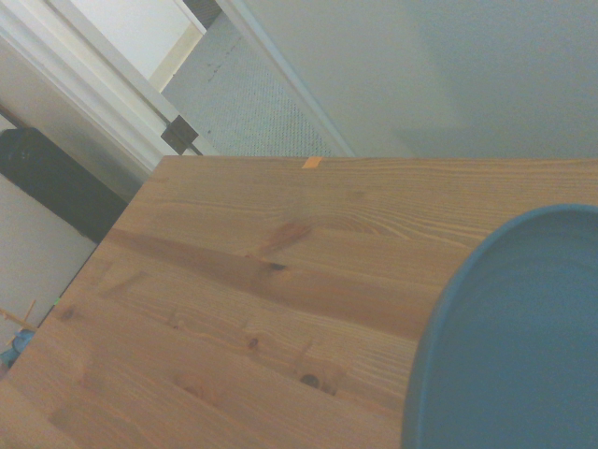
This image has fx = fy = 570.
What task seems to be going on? No clear task is visible
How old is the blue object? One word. Unknown
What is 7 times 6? Seven times six is 42.
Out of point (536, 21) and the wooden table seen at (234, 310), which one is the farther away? Point (536, 21)
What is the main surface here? It is a wooden tabletop with visible grain and knots.
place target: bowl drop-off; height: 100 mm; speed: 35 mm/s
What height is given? 100 mm
